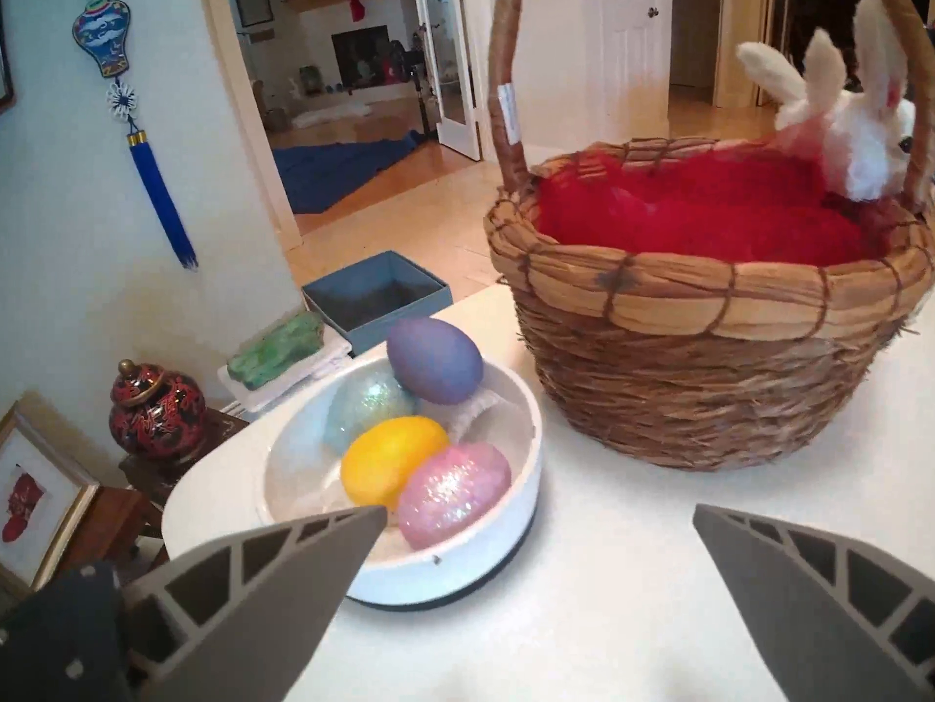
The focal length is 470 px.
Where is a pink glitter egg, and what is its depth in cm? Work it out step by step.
Position in the image: (454, 493)
Edges: (397, 524), (506, 456)
Size in pixels = √((506 − 397)² + (524 − 456)²) = 128 px
Physical size ≈ 5.4 cm
Depth = focal length × physical size ÷ size in pixels = 470 × 5.4 ÷ 128 = 19.8 cm
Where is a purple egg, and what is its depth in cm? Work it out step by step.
Position in the image: (434, 361)
Edges: (386, 345), (483, 376)
Size in pixels = √((483 − 386)² + (376 − 345)²) = 102 px
Physical size ≈ 5.2 cm
Depth = focal length × physical size ÷ size in pixels = 470 × 5.2 ÷ 102 = 24.0 cm
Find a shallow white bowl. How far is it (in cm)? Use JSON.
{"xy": [457, 565], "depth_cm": 19.3}
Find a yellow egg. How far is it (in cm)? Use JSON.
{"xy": [390, 457], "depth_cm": 21.5}
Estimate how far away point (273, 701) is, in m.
0.068
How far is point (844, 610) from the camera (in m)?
0.064
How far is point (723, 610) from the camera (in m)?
0.203
